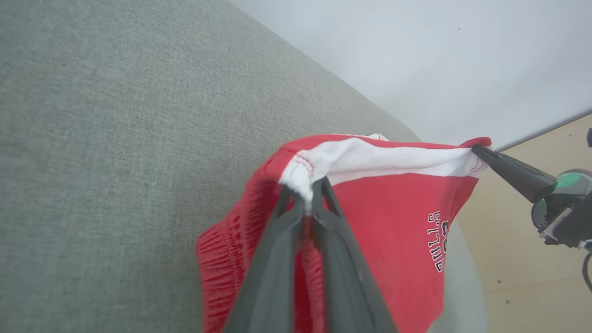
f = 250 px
Operator: How far away does point (330, 48) sit from the point where this was shot? [inches] Format: JSON
Robot: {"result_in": 22.9}
Operator: distance camera point (40, 217)
[inches] Format: JSON
Robot: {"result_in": 3.8}
Operator: Where along the depth axis is point (117, 300), counting from the camera? [inches] Format: JSON
Robot: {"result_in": 4.1}
Operator: What distance separates point (289, 111) from the camera? [inches] Format: JSON
Robot: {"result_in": 10.4}
Operator: Give me the range from the camera to point (180, 19). [inches] Format: JSON
Robot: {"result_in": 8.4}
Operator: From where this photo was taken, how far away is point (549, 205)? [inches] Format: JSON
Robot: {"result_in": 8.7}
Operator: What's the z-distance of point (67, 41) from the camera? [inches] Format: JSON
Robot: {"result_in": 5.3}
